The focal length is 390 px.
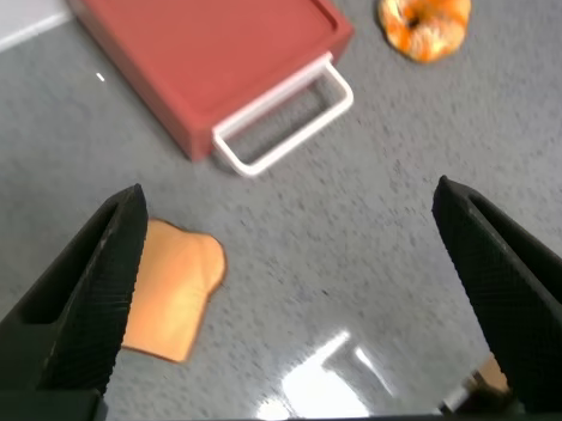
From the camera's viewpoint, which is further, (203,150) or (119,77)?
(119,77)

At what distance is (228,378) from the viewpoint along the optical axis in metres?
0.353

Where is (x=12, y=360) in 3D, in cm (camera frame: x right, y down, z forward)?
(-4.5, 2.5, 6.2)

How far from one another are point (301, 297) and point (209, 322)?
0.093 m

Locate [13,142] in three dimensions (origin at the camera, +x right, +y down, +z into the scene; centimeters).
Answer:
(-26.2, -6.6, 36.3)

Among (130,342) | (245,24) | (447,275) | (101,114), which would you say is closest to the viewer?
(130,342)

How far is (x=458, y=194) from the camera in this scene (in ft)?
0.359

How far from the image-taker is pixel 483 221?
9.8cm

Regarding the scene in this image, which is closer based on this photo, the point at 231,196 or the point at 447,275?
the point at 231,196

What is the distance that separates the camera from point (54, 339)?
0.216ft

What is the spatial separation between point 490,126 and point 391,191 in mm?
163

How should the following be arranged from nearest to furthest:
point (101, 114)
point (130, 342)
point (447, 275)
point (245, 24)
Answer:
point (130, 342)
point (245, 24)
point (101, 114)
point (447, 275)

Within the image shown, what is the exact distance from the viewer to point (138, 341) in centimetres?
32.6

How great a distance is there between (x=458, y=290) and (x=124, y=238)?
40.4cm

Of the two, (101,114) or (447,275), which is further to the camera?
(447,275)

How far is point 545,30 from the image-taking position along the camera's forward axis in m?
0.534

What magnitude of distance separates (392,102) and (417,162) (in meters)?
0.077

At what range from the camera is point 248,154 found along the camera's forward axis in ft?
1.336

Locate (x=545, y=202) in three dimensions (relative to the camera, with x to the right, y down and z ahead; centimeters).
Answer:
(31.1, -0.9, 46.9)

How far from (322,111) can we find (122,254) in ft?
1.221

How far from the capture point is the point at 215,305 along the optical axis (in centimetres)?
36.6

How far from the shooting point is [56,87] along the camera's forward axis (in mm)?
384

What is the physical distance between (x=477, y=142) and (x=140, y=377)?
17.52 inches
